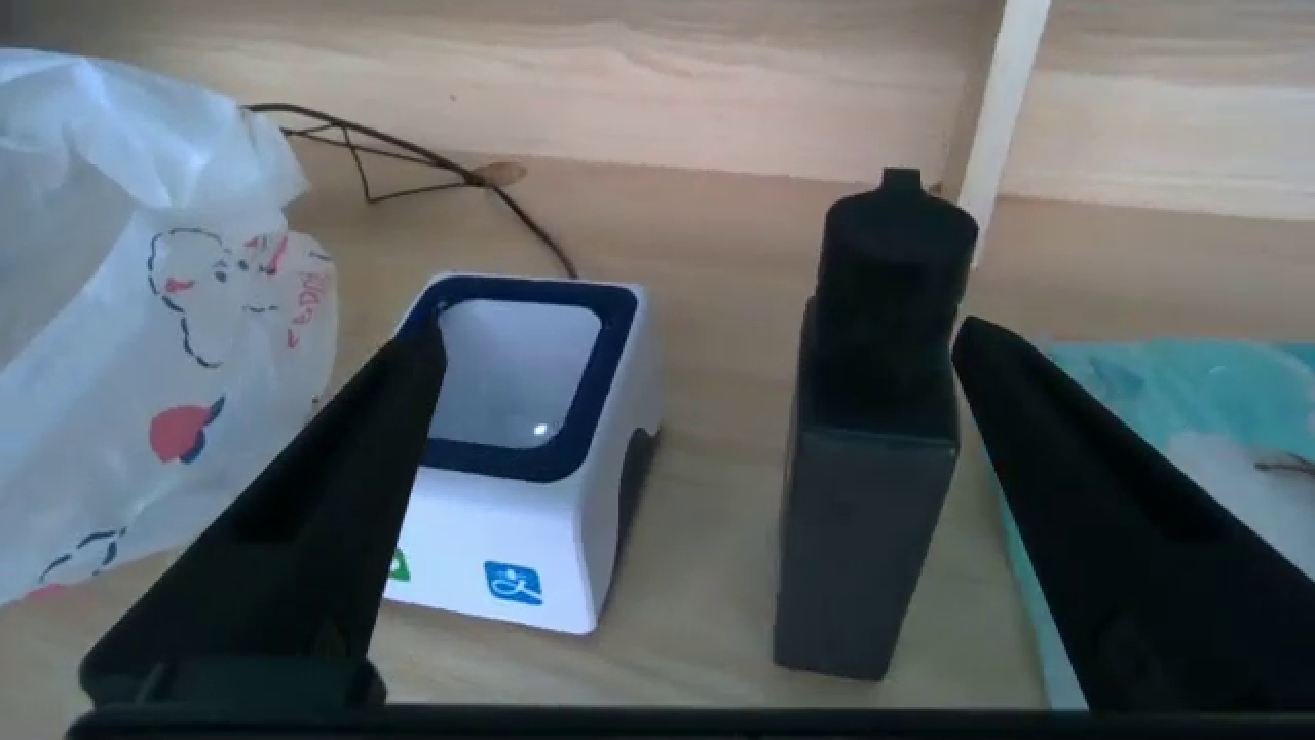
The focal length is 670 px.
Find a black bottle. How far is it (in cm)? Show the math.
Pixel: (874, 422)
Edges: (794, 413), (957, 433)
Size in the image = sqrt((957 - 794)^2 + (433 - 413)^2) = 164 px
Real size: about 3.4 cm
Distance from the camera = focal length * real size / size in the image = 670 * 3.4 / 164 = 13.9 cm
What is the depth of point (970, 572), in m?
0.24
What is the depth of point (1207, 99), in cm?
36.5
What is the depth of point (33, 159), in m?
0.34
